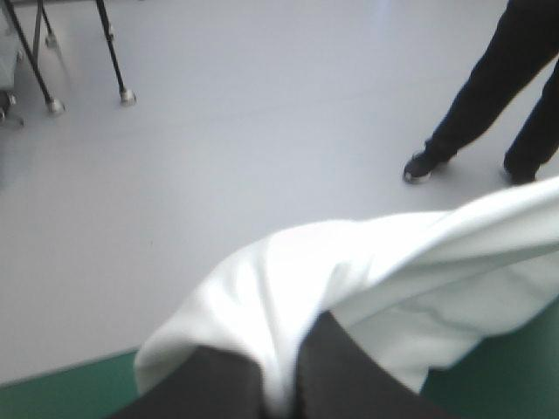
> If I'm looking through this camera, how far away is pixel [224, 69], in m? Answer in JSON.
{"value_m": 2.712}
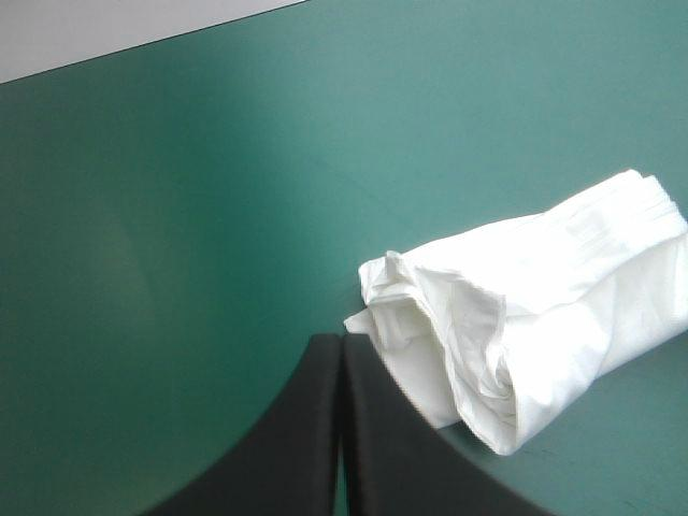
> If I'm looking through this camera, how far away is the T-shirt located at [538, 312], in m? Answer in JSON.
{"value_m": 0.416}
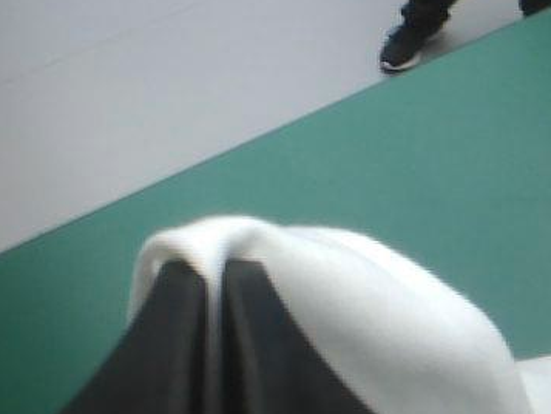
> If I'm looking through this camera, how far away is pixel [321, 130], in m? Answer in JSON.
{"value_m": 0.865}
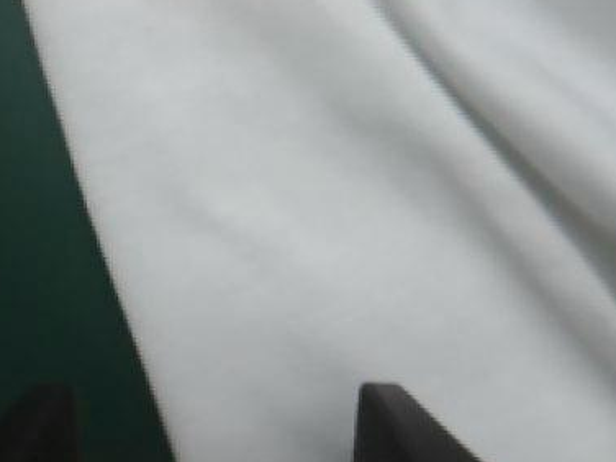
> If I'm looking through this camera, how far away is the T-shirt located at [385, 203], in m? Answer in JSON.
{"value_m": 0.139}
